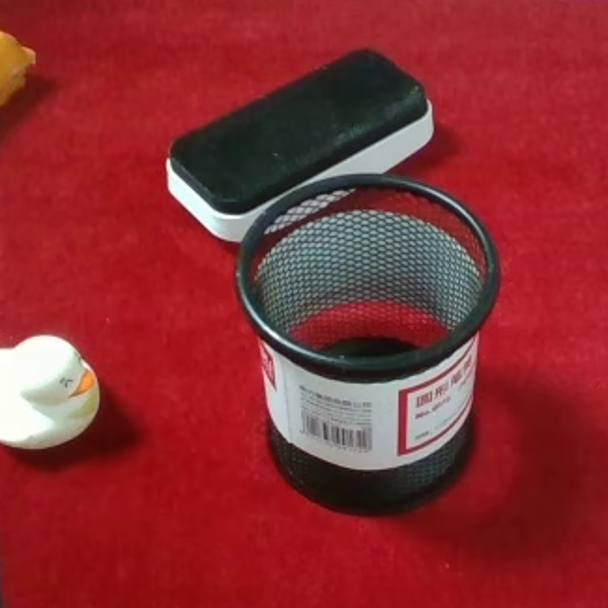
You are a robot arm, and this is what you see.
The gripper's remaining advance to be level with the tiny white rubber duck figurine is 0.276m.
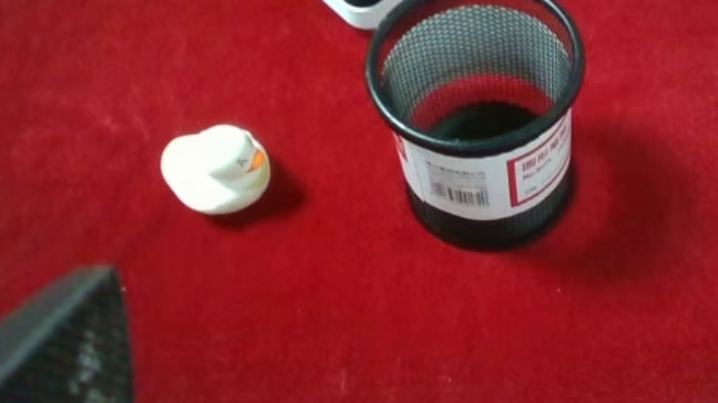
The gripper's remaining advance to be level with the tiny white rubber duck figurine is 0.279m.
